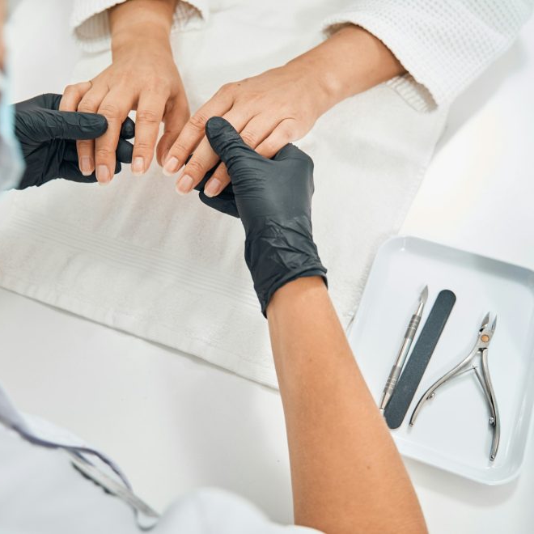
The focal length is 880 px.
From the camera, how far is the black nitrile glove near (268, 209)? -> The black nitrile glove near (268, 209) sits about 28.5 inches away.
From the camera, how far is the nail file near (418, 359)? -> The nail file near (418, 359) sits about 29.1 inches away.
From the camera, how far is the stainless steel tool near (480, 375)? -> The stainless steel tool near (480, 375) sits about 28.9 inches away.
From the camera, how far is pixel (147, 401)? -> Pixel (147, 401) sits about 29.8 inches away.
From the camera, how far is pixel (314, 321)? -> Pixel (314, 321) sits about 26.7 inches away.
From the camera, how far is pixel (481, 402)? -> Pixel (481, 402) sits about 28.6 inches away.
